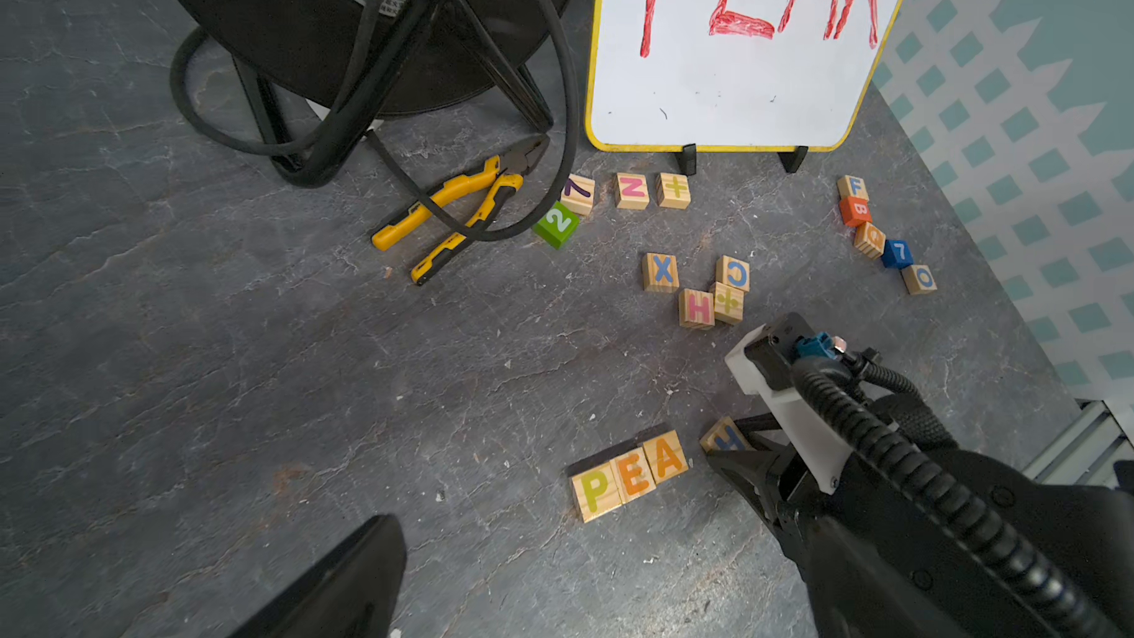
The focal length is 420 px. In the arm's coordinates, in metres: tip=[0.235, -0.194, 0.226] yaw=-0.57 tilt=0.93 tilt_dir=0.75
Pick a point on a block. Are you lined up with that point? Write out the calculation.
Block: at (594, 486)
Where the gripper would land if lowered vertically: (505, 516)
Error right in the picture ≈ 0.058 m
Error up in the picture ≈ 0.018 m
Picture right, in the arm's axes = (cos(yaw), sin(yaw)) = (cos(-0.57), sin(-0.57)) = (0.842, -0.540)
Picture up, in the arm's axes = (-sin(yaw), cos(yaw)) = (0.540, 0.842)
Move = error right * picture right + error up * picture up = 0.058 * (0.842, -0.540) + 0.018 * (0.540, 0.842) = (0.059, -0.016) m
New position = tip + move = (0.235, -0.194) + (0.059, -0.016) = (0.294, -0.210) m
Length of the move = sqrt(0.059^2 + (-0.016)^2) = 0.061 m
Lined up (within 0.02 m)? 0.061 >= 0.02, so no
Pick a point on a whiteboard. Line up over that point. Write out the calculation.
Whiteboard: at (734, 90)
Where the gripper would land if lowered vertically: (505, 516)
Error right in the picture ≈ 0.185 m
Error up in the picture ≈ 0.357 m
Picture right, in the arm's axes = (cos(yaw), sin(yaw)) = (cos(-0.57), sin(-0.57)) = (0.842, -0.540)
Picture up, in the arm's axes = (-sin(yaw), cos(yaw)) = (0.540, 0.842)
Move = error right * picture right + error up * picture up = 0.185 * (0.842, -0.540) + 0.357 * (0.540, 0.842) = (0.349, 0.201) m
New position = tip + move = (0.235, -0.194) + (0.349, 0.201) = (0.584, 0.007) m
Length of the move = sqrt(0.349^2 + 0.201^2) = 0.403 m
Already lined up (within 0.02 m)? 0.403 >= 0.02, so no
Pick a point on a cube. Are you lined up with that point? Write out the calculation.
Cube: at (556, 225)
Where the gripper would land if lowered vertically: (505, 516)
Error right in the picture ≈ 0.023 m
Error up in the picture ≈ 0.212 m
Picture right, in the arm's axes = (cos(yaw), sin(yaw)) = (cos(-0.57), sin(-0.57)) = (0.842, -0.540)
Picture up, in the arm's axes = (-sin(yaw), cos(yaw)) = (0.540, 0.842)
Move = error right * picture right + error up * picture up = 0.023 * (0.842, -0.540) + 0.212 * (0.540, 0.842) = (0.134, 0.166) m
New position = tip + move = (0.235, -0.194) + (0.134, 0.166) = (0.369, -0.028) m
Length of the move = sqrt(0.134^2 + 0.166^2) = 0.213 m
Lined up (within 0.02 m)? 0.213 >= 0.02, so no
